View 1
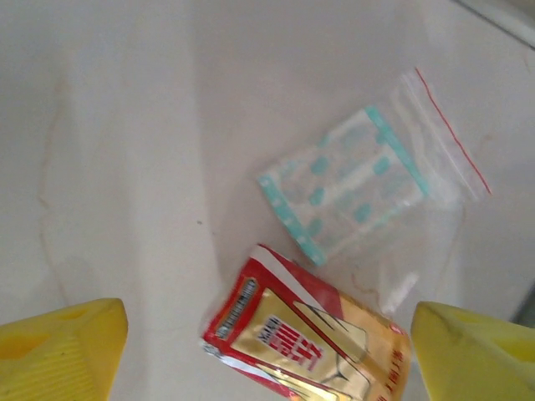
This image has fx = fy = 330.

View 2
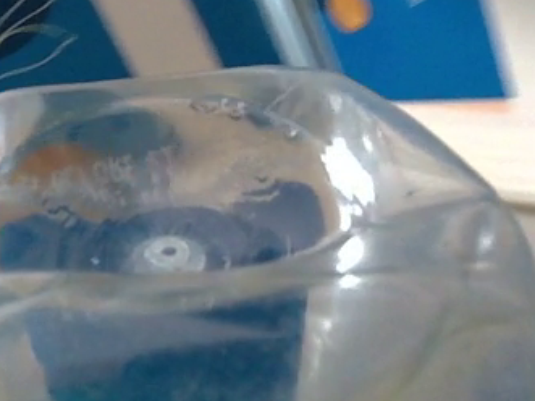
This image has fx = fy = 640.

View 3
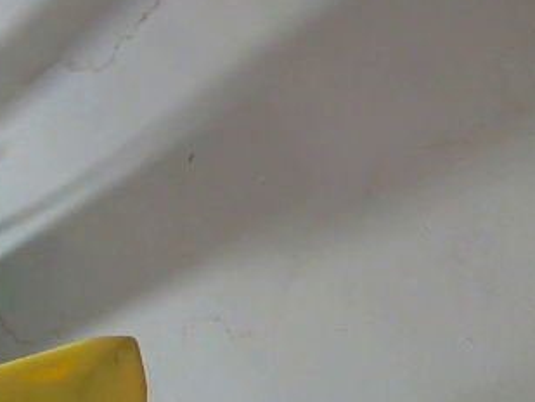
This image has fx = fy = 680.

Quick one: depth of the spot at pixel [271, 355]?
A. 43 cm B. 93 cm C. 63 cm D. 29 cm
D
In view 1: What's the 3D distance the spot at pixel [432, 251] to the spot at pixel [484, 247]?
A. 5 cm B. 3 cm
B
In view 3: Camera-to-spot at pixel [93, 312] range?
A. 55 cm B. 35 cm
B
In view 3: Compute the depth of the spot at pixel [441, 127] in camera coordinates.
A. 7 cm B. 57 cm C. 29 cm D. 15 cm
C
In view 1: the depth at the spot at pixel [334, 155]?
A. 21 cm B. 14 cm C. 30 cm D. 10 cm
A
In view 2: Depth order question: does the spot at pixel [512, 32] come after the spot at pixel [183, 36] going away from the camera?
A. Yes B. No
B
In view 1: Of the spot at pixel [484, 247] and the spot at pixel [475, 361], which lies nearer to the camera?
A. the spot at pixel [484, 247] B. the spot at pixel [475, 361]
B
